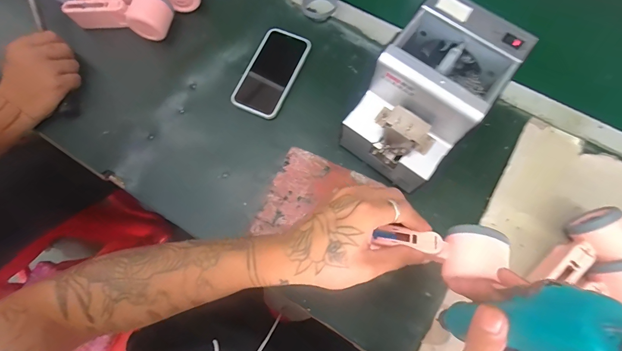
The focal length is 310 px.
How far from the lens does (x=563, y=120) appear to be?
0.463m

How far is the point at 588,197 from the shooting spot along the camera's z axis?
16.64 inches

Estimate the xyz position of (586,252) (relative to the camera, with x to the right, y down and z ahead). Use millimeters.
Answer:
(323, 91, 368)

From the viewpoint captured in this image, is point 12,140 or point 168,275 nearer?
point 168,275

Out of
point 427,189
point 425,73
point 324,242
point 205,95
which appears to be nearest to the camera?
point 324,242

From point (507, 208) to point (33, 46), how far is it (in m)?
0.689

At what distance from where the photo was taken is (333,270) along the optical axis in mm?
278

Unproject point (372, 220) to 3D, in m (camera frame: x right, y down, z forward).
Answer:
(0.054, 0.040, 0.275)

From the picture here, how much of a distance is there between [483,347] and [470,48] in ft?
0.986

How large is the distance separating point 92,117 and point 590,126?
74.0 cm

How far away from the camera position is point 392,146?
0.371 metres

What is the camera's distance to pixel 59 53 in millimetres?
435

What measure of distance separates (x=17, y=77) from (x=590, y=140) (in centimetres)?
79.9

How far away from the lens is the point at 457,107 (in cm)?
32.1

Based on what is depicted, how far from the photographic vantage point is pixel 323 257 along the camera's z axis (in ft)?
0.898

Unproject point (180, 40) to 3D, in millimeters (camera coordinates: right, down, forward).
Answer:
(-208, -215, 497)

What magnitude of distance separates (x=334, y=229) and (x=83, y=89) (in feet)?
1.467

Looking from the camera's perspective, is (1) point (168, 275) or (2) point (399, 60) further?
(2) point (399, 60)

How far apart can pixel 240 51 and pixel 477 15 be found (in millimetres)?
327

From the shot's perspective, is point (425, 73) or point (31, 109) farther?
point (31, 109)

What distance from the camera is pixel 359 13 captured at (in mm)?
492

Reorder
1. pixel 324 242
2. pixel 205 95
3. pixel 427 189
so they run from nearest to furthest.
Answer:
pixel 324 242
pixel 427 189
pixel 205 95

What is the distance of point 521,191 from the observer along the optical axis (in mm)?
439
